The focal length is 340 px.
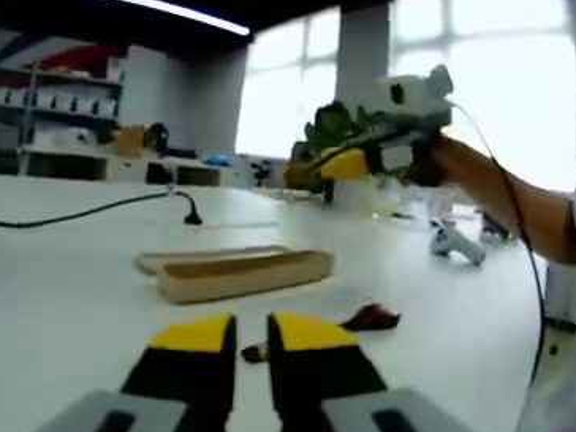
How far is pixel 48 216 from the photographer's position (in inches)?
18.75

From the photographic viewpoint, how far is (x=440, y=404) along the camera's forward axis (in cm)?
18.3

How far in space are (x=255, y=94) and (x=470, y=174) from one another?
4183 mm

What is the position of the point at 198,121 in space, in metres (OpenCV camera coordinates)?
(-1.471, -1.555, 5.163)

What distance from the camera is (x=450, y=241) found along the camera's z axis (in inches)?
23.46

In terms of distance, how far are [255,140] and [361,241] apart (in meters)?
3.693

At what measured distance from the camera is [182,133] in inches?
203.30

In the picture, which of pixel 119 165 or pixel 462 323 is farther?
pixel 119 165

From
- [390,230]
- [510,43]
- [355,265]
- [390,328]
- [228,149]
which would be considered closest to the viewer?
[390,328]

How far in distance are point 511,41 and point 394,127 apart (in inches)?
99.64

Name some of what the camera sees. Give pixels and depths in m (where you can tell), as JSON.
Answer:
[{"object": "cutlery case", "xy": [233, 271]}, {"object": "spoon", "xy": [369, 317], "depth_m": 0.301}]

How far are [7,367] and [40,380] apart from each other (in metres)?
0.026

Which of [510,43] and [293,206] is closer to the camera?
[293,206]

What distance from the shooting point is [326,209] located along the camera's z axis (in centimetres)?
107.4

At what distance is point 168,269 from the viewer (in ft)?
1.079

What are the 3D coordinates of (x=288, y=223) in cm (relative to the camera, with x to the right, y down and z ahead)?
(0.2, 1.8, 76.7)

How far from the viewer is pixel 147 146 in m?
2.929

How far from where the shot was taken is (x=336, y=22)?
316.4 centimetres
